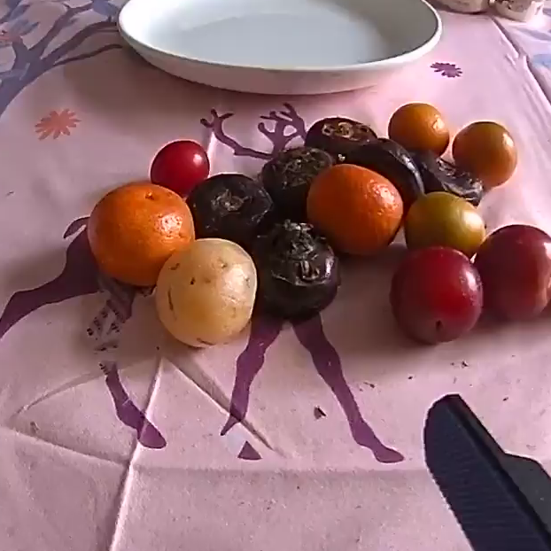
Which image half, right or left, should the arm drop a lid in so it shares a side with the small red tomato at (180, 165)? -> left
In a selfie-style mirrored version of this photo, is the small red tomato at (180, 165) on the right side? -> yes
